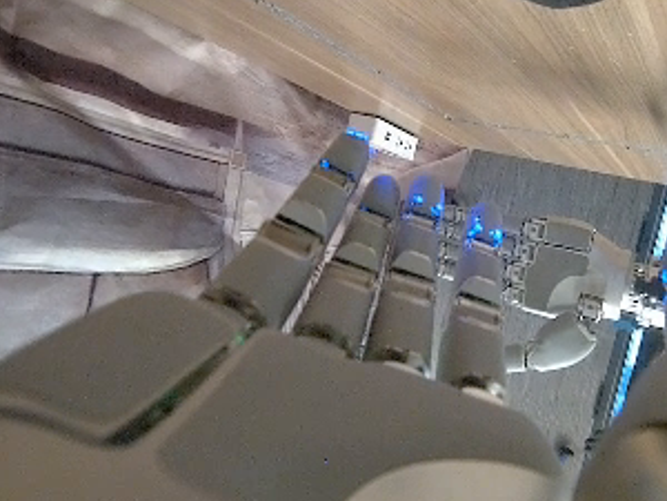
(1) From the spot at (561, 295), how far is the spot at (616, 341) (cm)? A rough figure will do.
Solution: 167
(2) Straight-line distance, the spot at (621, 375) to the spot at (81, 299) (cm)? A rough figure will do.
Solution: 185
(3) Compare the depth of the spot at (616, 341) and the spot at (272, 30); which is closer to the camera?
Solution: spot at (272, 30)
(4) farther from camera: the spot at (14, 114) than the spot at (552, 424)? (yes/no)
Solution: no
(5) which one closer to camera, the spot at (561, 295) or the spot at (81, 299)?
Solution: spot at (561, 295)
